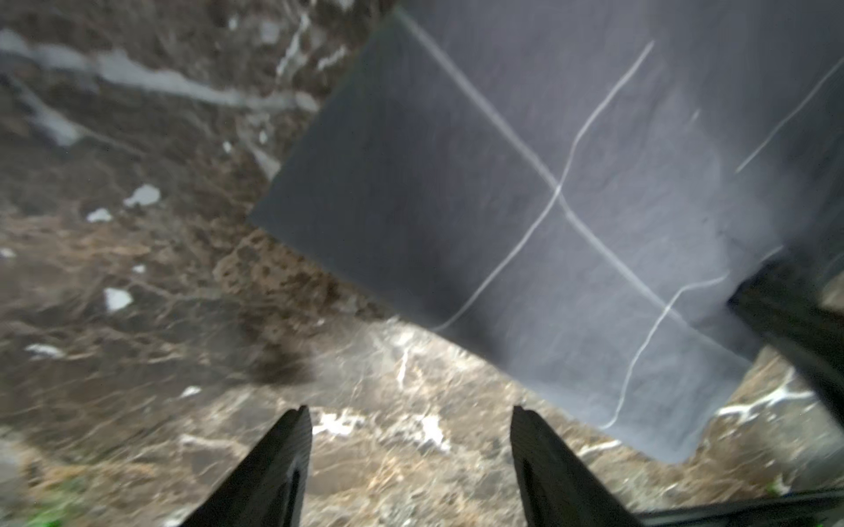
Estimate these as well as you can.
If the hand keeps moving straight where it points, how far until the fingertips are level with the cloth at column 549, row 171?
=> 27 mm
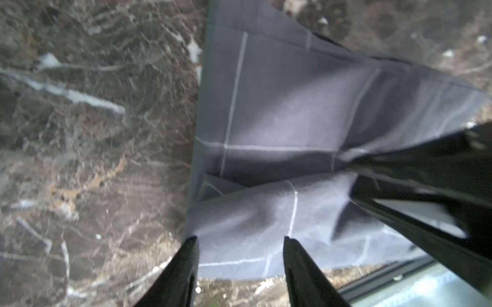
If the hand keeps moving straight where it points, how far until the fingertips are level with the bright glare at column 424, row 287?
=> 101 mm
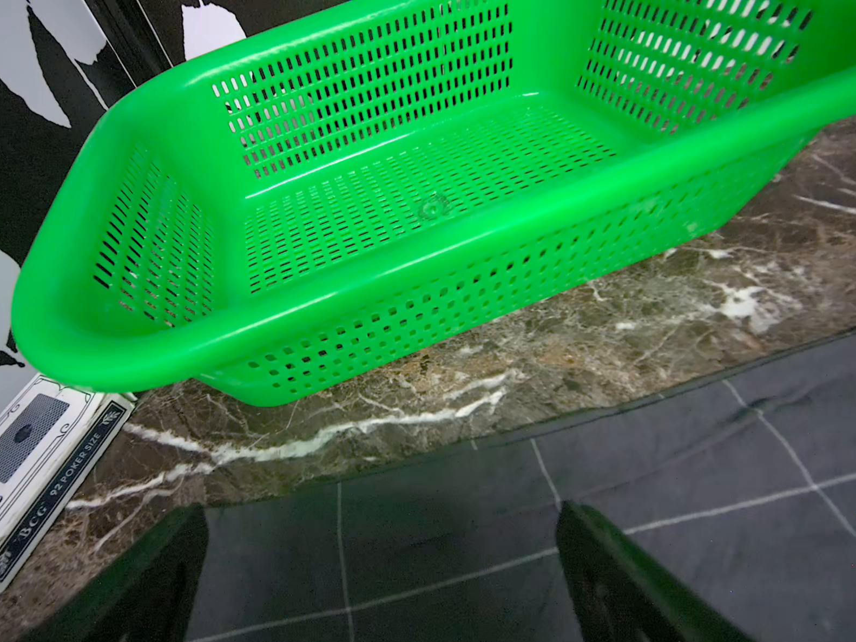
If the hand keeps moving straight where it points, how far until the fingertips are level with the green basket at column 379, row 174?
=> 257 mm
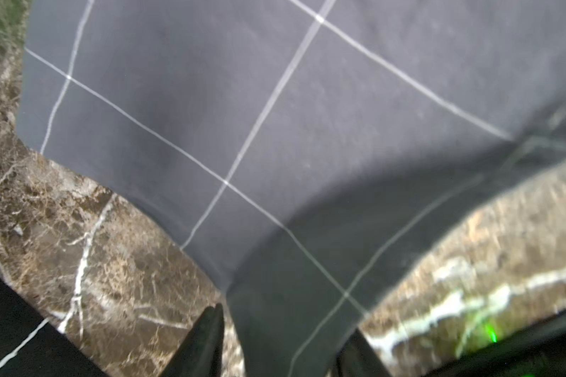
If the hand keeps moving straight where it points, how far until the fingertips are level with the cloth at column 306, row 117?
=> 41 mm
